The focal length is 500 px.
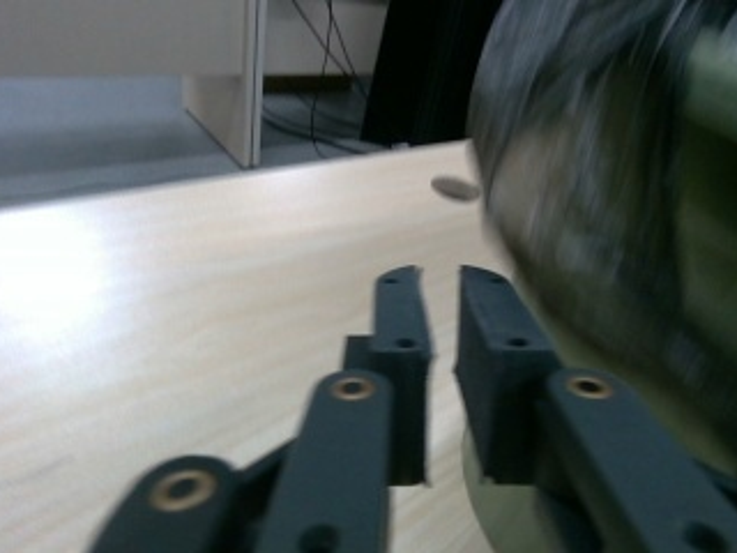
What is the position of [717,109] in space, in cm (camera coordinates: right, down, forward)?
(6.9, -3.3, 9.4)

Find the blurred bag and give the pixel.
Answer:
[570,173]

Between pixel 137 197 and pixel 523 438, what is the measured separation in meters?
0.36

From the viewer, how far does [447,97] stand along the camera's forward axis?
1487mm

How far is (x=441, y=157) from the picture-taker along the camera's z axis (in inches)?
21.21

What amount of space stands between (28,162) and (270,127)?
0.83m

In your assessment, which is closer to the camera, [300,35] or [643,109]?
[643,109]

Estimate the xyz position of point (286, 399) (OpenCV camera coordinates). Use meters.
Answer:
(-0.041, 0.062, 0.256)

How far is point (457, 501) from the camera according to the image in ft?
0.75

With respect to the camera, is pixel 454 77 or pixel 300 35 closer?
pixel 454 77

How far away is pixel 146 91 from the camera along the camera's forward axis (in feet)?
6.99

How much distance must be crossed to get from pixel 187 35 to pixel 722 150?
1589 millimetres

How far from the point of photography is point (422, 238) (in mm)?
401

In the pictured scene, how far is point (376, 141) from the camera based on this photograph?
177.2 cm

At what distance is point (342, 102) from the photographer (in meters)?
2.39

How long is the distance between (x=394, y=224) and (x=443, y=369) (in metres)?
0.15

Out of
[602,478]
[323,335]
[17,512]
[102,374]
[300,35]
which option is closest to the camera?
[602,478]

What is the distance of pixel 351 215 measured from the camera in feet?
1.34
